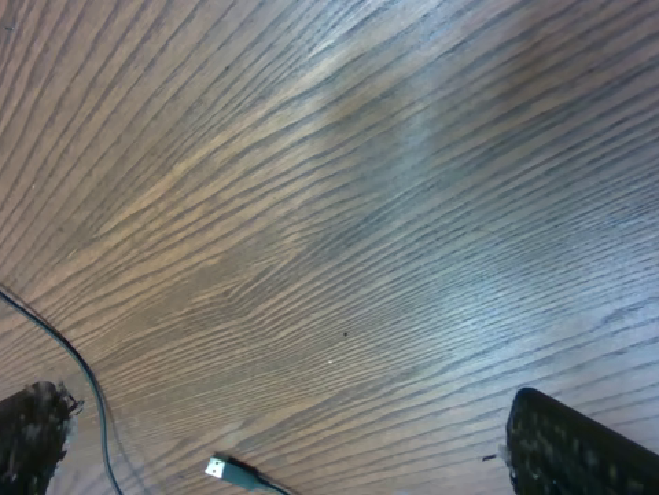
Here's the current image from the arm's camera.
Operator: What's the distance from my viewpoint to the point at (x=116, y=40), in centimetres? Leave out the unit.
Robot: 20.4
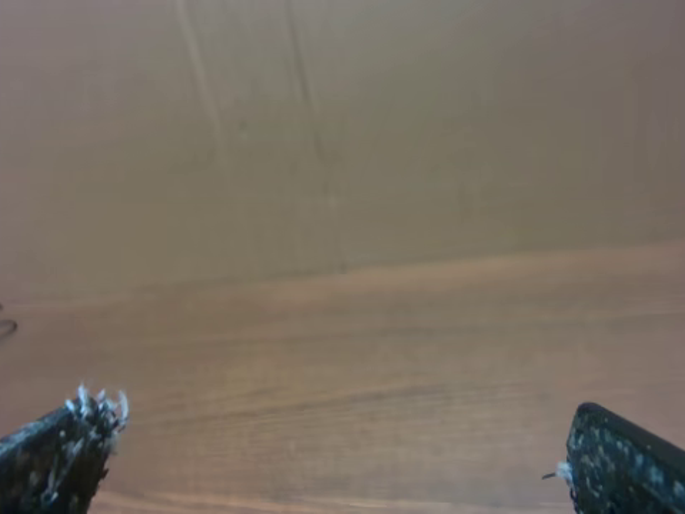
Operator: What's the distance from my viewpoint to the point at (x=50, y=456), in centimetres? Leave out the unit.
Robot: 7.3
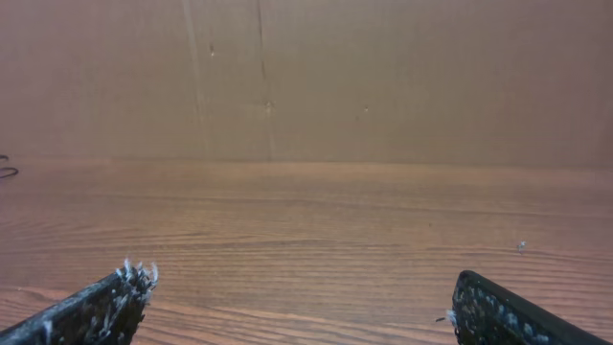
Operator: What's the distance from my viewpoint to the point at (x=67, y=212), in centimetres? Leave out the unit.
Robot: 50.2
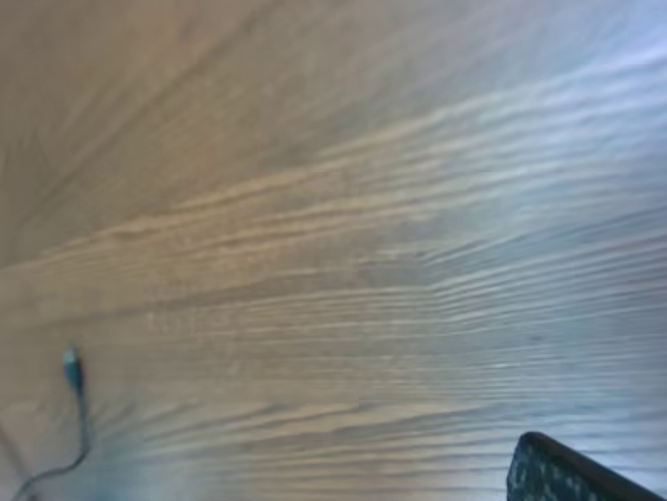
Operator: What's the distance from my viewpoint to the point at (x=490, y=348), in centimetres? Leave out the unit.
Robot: 31.3
